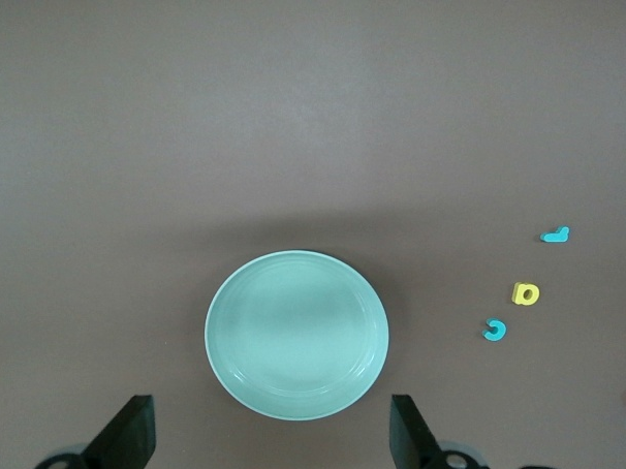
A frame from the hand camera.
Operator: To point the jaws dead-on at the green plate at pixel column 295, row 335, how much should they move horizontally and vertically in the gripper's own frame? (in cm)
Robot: right 0.7 / down 5.6
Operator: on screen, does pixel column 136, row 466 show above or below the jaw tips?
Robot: below
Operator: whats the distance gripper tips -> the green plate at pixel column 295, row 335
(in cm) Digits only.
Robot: 28.9
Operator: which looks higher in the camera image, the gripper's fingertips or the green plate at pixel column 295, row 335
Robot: the green plate at pixel column 295, row 335
